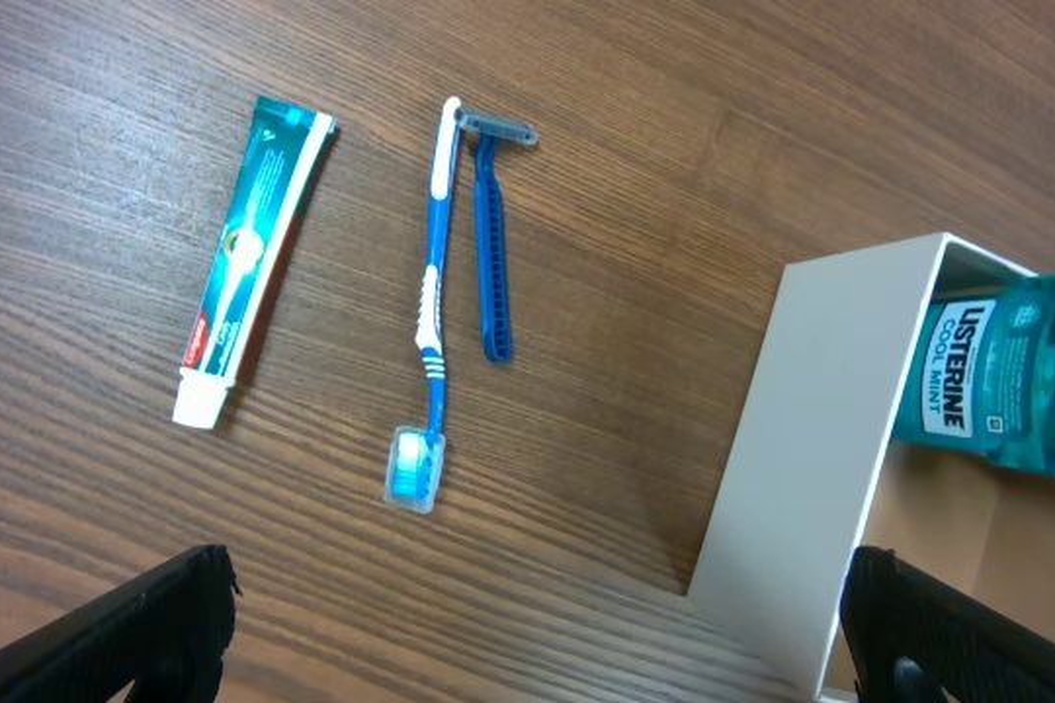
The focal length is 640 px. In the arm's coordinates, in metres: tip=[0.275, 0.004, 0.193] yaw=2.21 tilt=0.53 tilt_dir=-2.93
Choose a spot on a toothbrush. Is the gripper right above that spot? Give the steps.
Toothbrush: pixel (417, 452)
Spot straight below the gripper: (436, 437)
Error right in the picture ~ -0.008 m
Error up in the picture ~ -0.006 m
Picture right, in the arm's axes = (cos(yaw), sin(yaw)) = (cos(2.21), sin(2.21)) = (-0.597, 0.803)
Picture up, in the arm's axes = (-sin(yaw), cos(yaw)) = (-0.803, -0.597)
Move = error right * picture right + error up * picture up = -0.008 * (-0.597, 0.803) + (-0.006) * (-0.803, -0.597) = (0.010, -0.003) m
Goal = tip + move = (0.275, 0.004) + (0.010, -0.003) = (0.285, 0.001) m
Distance to move = sqrt(0.010**2 + (-0.003)**2) = 0.010 m
Lined up (within 0.02 m)? 0.010 < 0.02, so yes
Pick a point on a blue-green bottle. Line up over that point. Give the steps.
Blue-green bottle: pixel (1038, 368)
Spot straight below the gripper: (436, 437)
Error right in the picture ~ 0.202 m
Error up in the picture ~ 0.034 m
Picture right, in the arm's axes = (cos(yaw), sin(yaw)) = (cos(2.21), sin(2.21)) = (-0.597, 0.803)
Picture up, in the arm's axes = (-sin(yaw), cos(yaw)) = (-0.803, -0.597)
Move = error right * picture right + error up * picture up = 0.202 * (-0.597, 0.803) + 0.034 * (-0.803, -0.597) = (-0.148, 0.142) m
Goal = tip + move = (0.275, 0.004) + (-0.148, 0.142) = (0.127, 0.146) m
Distance to move = sqrt((-0.148)**2 + 0.142**2) = 0.205 m
Lined up before moving (within 0.02 m)? 0.205 >= 0.02, so no
